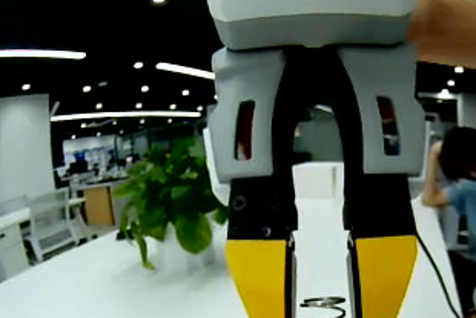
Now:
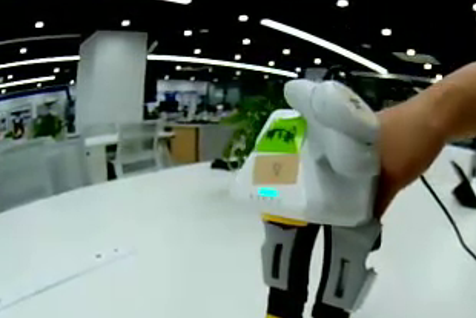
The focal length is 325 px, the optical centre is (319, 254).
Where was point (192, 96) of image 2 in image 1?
[101, 152]
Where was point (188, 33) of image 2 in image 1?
[87, 88]
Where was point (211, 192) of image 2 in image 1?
[116, 274]
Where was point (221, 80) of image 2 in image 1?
[127, 131]
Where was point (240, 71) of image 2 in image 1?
[143, 119]
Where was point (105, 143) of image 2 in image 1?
[18, 221]
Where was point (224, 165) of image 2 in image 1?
[129, 233]
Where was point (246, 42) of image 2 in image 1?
[145, 89]
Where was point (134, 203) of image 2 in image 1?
[41, 302]
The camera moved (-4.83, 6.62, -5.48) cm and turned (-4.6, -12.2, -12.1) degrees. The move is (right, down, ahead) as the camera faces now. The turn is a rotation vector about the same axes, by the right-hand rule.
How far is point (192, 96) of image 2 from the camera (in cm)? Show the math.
In image 1: (101, 152)
Lens distortion: too large to triangulate
Depth ≈ 552.3 cm
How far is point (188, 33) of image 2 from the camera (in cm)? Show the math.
In image 1: (87, 88)
Lens distortion: too large to triangulate
Depth ≈ 460.4 cm
